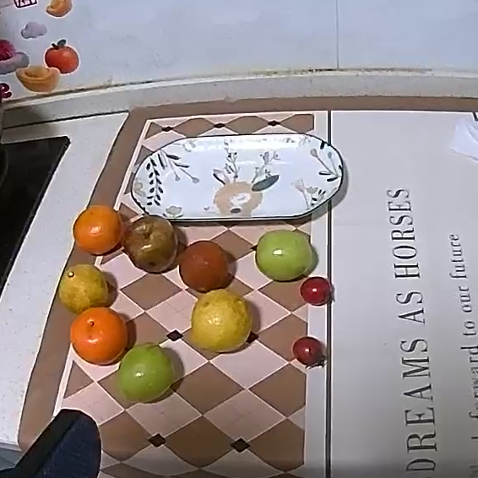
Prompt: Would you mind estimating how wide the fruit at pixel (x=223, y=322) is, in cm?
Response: 6.3 cm

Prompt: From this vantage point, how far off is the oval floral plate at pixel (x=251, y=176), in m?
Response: 0.689 m

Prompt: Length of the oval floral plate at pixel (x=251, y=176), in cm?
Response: 28.3 cm

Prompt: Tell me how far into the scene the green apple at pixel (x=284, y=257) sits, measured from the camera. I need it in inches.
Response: 22.4 in

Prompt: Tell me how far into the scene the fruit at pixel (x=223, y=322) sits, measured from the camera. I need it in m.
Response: 0.507 m

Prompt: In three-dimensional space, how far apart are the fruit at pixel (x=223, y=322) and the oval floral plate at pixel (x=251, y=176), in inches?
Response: 9.9 in

